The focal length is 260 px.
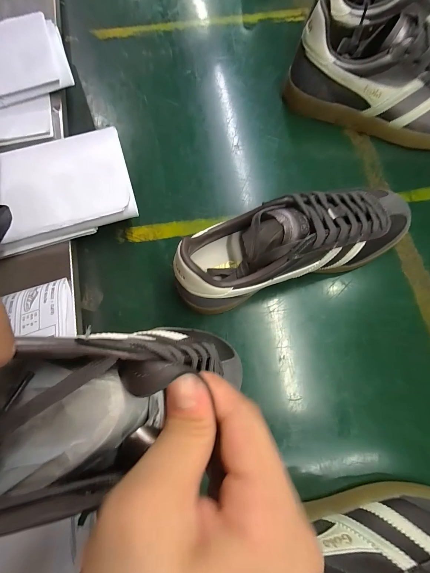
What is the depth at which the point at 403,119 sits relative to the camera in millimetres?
327

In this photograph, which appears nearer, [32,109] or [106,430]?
[106,430]

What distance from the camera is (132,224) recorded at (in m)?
0.316

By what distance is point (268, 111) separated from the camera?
0.360 meters

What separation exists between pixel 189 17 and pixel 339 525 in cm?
67.0

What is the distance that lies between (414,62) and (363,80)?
50 mm

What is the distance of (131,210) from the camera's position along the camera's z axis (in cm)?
27.3

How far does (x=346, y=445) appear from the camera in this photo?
0.258 meters

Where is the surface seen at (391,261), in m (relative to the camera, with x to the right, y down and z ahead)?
(0.207, -0.029, 0.305)

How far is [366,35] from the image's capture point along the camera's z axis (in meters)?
0.306

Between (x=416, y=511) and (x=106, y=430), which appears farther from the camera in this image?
(x=416, y=511)

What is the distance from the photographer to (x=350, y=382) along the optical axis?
0.914 feet

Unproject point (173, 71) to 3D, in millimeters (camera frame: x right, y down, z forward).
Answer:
(-62, -323, 389)

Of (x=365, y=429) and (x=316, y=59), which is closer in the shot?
(x=365, y=429)

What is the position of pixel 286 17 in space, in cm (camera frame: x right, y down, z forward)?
(11.5, -43.2, 41.7)

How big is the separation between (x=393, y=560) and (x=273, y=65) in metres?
0.554

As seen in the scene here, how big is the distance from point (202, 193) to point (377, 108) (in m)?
0.244

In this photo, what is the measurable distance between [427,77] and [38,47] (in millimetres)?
474

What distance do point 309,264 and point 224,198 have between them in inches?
6.29

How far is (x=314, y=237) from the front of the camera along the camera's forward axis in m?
0.210

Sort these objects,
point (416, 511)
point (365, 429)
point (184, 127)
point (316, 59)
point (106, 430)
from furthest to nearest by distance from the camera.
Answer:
point (184, 127) → point (316, 59) → point (365, 429) → point (416, 511) → point (106, 430)

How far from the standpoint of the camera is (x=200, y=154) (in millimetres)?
352

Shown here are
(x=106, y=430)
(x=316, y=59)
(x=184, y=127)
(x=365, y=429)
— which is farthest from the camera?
(x=184, y=127)
